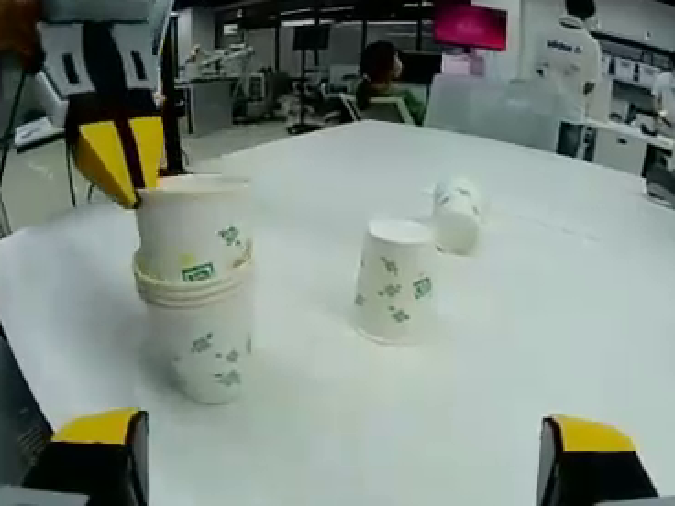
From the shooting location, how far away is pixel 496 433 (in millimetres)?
213

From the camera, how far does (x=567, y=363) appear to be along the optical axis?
0.866 ft

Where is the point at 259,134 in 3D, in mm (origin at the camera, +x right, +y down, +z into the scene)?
(-961, -1444, 4507)

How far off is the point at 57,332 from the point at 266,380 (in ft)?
0.662

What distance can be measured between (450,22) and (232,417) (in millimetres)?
3155

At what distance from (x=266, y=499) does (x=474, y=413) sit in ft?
0.464

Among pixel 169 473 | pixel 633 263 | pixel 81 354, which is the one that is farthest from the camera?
pixel 633 263

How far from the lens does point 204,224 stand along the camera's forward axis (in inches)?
6.99

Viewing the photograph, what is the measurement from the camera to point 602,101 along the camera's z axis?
2.276 metres

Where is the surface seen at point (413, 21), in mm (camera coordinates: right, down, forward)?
(1104, -3342, 4766)

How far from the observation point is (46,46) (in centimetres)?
14.7

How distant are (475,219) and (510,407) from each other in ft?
0.748

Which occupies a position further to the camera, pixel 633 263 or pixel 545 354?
pixel 633 263

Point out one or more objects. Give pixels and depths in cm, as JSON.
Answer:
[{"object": "table", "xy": [523, 367], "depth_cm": 26.5}, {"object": "paper cup", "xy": [195, 231], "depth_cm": 17.7}]

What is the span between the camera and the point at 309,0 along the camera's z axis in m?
4.965

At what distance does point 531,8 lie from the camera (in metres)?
3.857

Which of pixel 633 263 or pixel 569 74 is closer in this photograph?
pixel 633 263

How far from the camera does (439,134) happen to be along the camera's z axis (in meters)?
1.110
